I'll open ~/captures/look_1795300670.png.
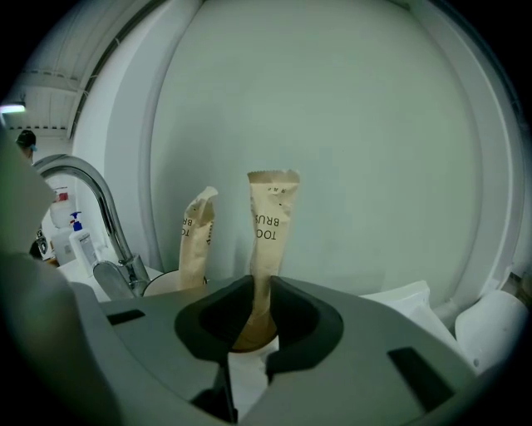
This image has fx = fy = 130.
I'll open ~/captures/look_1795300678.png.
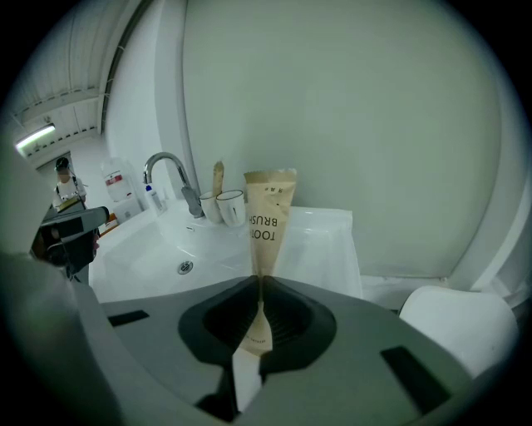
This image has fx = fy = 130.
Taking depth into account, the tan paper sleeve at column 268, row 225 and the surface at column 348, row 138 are 0.407 meters apart.
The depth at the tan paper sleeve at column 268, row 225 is 0.109 meters.
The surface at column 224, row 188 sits 0.613 meters from the camera.
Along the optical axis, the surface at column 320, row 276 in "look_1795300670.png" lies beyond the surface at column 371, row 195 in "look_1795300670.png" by 0.053 meters.
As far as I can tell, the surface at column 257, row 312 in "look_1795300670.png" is 0.106 meters from the camera.
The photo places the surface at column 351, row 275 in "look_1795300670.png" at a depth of 0.273 meters.
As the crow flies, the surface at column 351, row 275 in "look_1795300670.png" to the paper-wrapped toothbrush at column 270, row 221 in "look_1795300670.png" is 0.315 meters.
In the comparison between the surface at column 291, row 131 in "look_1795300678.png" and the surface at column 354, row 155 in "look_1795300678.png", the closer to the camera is the surface at column 354, row 155 in "look_1795300678.png".
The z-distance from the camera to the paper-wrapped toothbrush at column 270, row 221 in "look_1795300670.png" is 0.111 meters.
